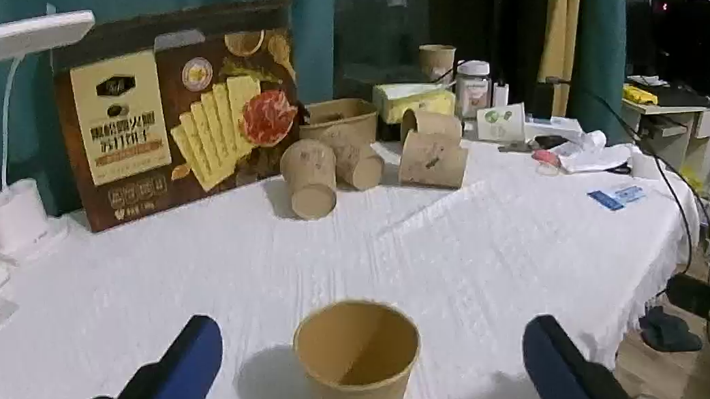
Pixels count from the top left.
Seen from the camera, of the tan paper cup seen at (354, 347) and the white desk lamp the further one is the white desk lamp.
The plain brown paper cup seen at (434, 160) is approximately 9 cm in width.
The estimated depth of the plain brown paper cup seen at (434, 160) from the camera is 54 cm.
